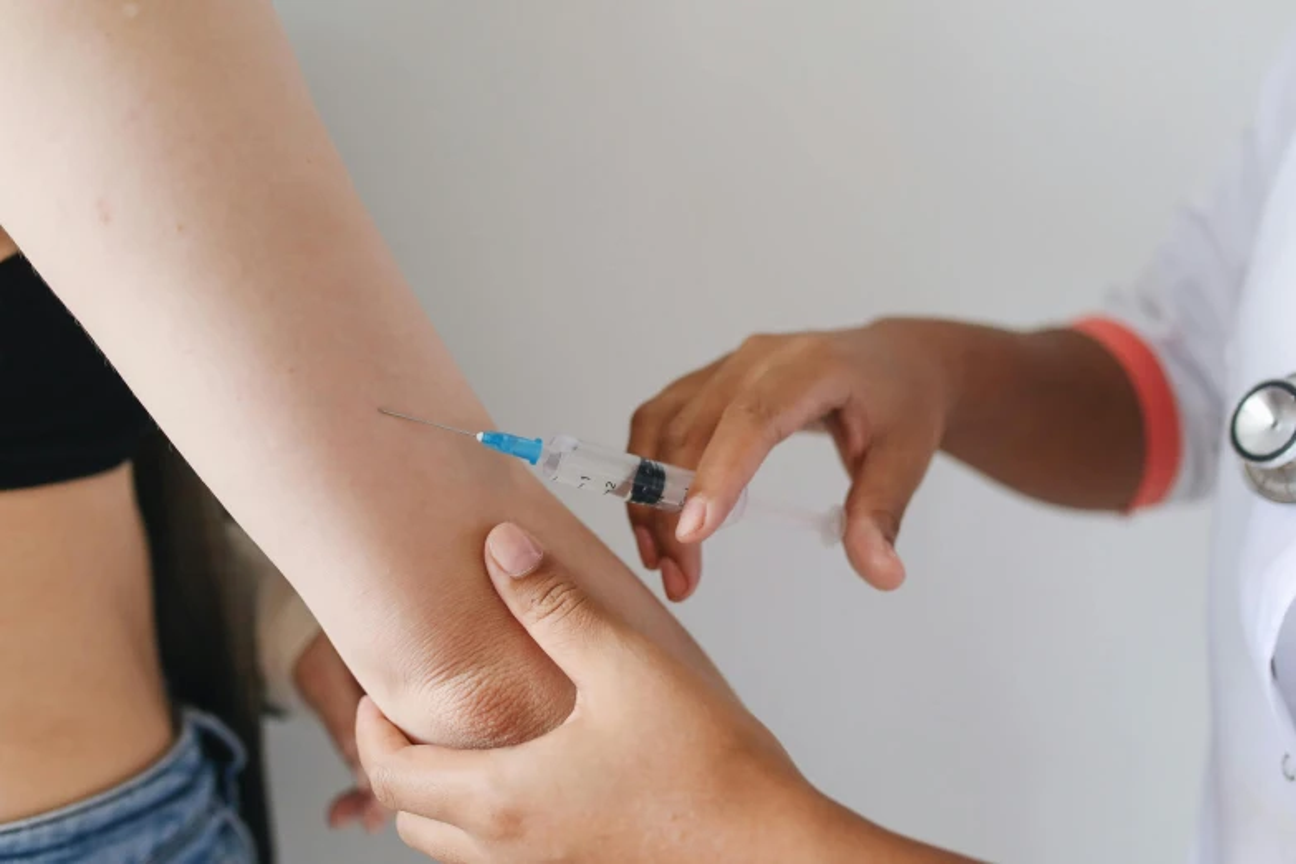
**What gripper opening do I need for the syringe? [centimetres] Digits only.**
1.2

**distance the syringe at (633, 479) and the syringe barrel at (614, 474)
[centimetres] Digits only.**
0.6

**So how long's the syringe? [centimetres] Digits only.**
13.2

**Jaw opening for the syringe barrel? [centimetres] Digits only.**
1.2

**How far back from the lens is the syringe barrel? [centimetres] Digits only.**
34.3

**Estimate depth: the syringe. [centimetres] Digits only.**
34.5

